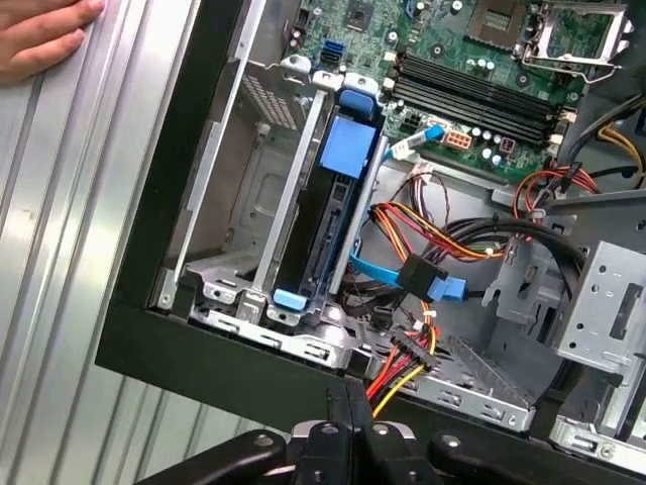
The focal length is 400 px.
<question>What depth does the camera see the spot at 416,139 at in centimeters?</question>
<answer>Roughly 28.8 cm</answer>
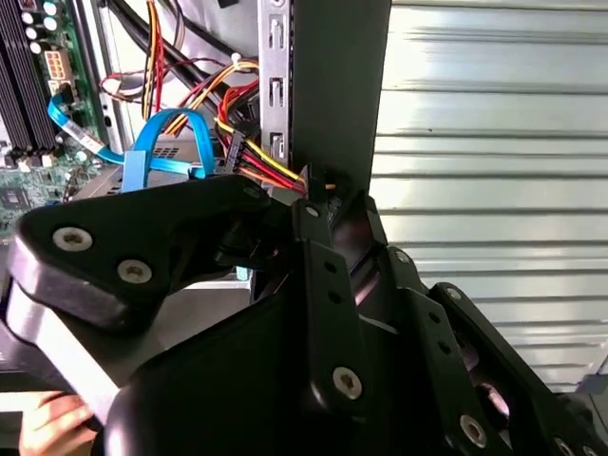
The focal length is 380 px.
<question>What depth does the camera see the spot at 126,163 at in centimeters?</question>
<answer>Roughly 14.0 cm</answer>
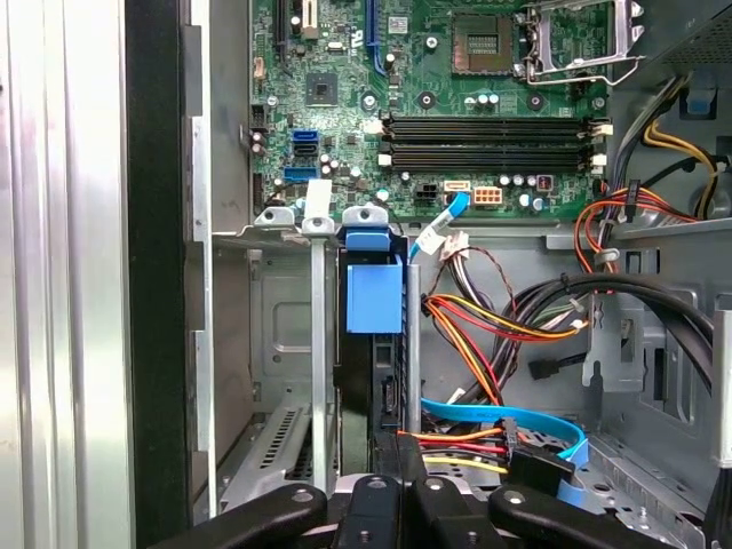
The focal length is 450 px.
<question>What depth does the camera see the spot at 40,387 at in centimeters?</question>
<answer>Roughly 33.3 cm</answer>
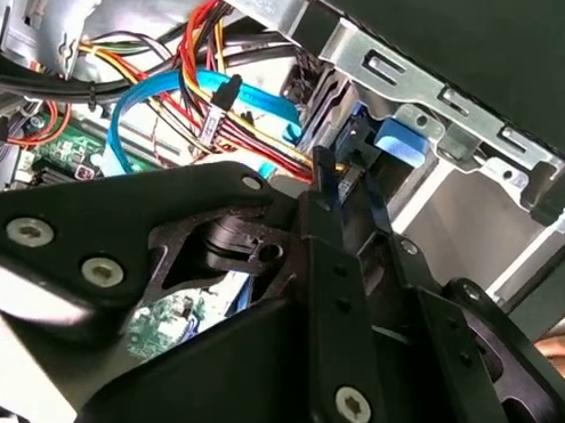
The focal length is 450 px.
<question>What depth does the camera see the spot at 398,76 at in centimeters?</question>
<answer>Roughly 12.4 cm</answer>
